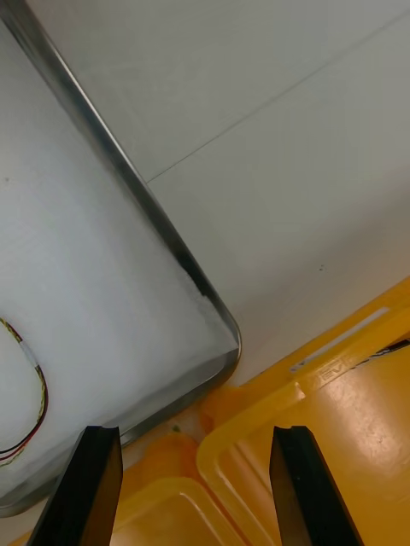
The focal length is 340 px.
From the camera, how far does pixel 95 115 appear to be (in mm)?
259

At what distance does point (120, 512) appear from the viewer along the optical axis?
232 mm

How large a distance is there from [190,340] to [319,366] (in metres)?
0.103

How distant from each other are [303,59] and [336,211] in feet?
0.414

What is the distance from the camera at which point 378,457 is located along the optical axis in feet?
1.030

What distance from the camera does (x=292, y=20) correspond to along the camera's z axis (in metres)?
0.265

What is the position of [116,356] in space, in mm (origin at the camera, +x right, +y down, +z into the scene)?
(-67, 69, 280)

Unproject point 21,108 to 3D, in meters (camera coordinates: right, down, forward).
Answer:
(-0.134, -0.125, 0.254)

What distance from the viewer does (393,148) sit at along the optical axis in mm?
285

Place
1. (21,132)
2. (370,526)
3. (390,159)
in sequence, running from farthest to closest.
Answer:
1. (370,526)
2. (390,159)
3. (21,132)

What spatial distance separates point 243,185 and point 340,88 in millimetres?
113

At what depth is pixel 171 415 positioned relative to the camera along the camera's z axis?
0.264 meters

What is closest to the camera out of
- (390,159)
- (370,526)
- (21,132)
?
(21,132)

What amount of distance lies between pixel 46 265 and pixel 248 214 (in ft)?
0.557

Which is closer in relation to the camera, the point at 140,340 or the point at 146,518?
the point at 140,340

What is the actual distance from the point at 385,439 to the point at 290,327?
14.5 cm

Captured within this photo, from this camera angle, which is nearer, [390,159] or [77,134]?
[77,134]

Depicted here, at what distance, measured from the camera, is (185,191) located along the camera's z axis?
27.5 cm

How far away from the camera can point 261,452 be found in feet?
1.001

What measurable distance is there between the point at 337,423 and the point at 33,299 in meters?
0.288

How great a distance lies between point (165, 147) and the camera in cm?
27.0

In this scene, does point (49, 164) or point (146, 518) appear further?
point (146, 518)

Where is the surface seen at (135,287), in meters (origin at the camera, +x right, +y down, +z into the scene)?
(-0.051, 0.012, 0.275)
